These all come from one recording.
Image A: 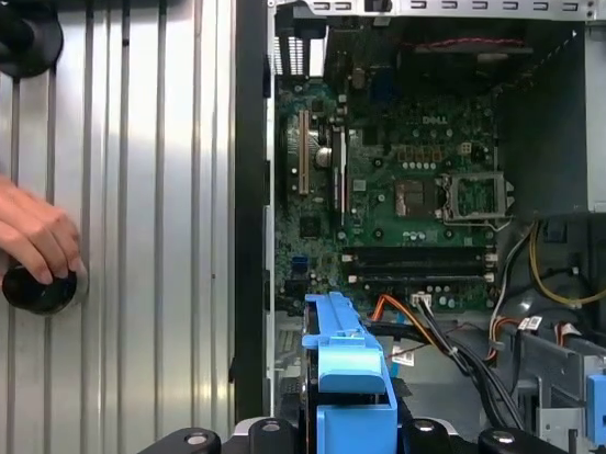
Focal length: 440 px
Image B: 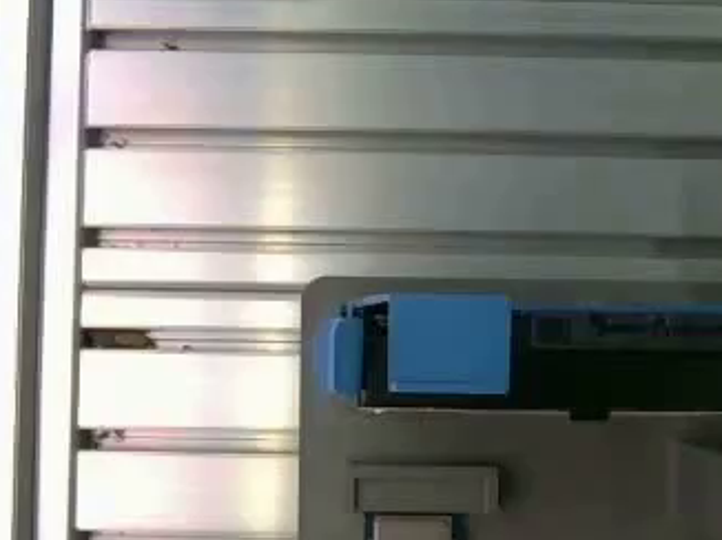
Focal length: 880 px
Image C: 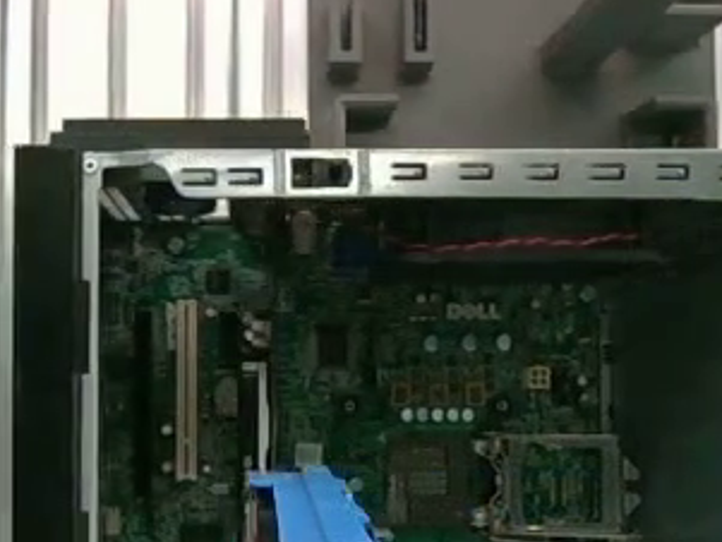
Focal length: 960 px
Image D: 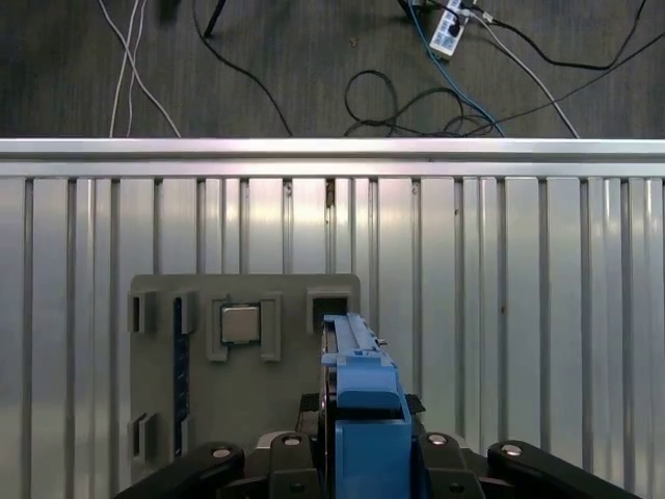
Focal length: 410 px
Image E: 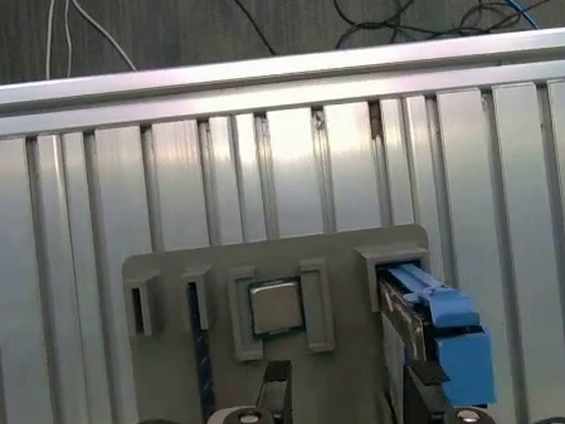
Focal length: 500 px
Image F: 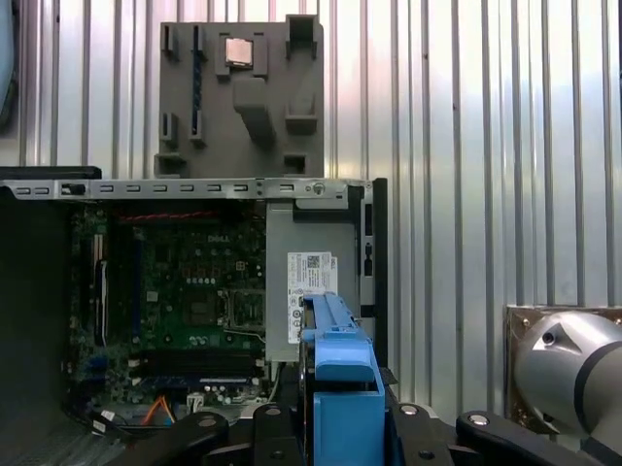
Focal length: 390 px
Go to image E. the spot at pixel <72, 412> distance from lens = 36 cm
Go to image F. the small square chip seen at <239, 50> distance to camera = 48 cm
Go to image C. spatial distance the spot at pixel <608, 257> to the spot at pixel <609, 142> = 18 cm
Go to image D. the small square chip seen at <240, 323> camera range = 36 cm
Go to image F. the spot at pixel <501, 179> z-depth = 50 cm
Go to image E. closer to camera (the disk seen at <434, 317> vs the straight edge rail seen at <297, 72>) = the disk
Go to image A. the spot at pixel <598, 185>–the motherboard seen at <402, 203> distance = 18 cm
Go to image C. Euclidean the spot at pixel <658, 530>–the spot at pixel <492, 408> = 9 cm
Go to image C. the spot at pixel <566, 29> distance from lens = 46 cm
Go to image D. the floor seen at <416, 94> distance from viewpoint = 124 cm
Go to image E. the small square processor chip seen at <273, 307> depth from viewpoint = 33 cm
